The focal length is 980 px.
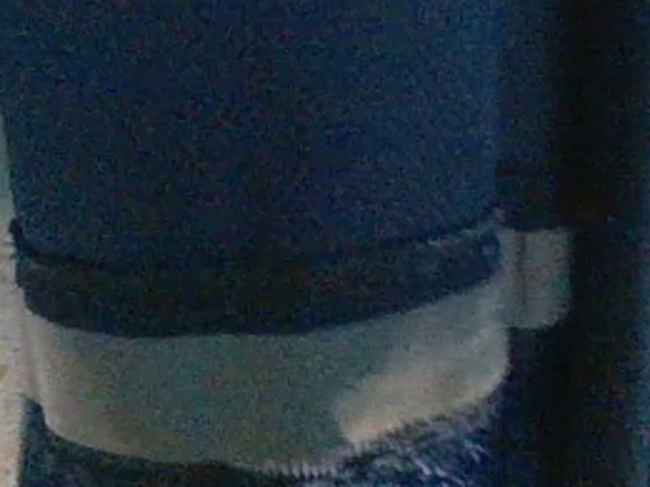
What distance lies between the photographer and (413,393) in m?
0.08

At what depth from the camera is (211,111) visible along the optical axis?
0.07 metres

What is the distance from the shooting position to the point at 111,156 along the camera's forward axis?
0.235 ft

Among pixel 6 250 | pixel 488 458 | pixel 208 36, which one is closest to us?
pixel 208 36

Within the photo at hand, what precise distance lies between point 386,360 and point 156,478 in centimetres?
2.1

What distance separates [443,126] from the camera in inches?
2.88

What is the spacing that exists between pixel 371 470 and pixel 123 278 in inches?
1.00

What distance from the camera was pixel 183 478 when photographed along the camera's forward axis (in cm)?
7.9

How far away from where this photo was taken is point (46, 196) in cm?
7.6

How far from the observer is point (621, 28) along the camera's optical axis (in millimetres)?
87

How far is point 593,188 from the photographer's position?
3.64 inches

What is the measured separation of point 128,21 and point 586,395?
0.190ft

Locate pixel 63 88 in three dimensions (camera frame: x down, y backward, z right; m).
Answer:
(-0.011, -0.071, -0.019)

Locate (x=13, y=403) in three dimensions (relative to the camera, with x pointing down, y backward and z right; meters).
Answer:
(0.021, -0.130, -0.041)

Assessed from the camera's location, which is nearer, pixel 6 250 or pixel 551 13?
pixel 551 13

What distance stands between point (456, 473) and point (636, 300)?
0.03m

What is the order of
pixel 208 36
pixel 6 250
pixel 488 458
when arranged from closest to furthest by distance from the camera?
pixel 208 36 < pixel 488 458 < pixel 6 250

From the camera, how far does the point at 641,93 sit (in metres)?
0.09

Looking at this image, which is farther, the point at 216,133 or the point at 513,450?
the point at 513,450

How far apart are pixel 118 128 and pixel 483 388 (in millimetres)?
38

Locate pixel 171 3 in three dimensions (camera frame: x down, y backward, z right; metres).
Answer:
(-0.016, -0.066, -0.010)

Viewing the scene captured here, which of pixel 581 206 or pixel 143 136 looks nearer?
pixel 143 136
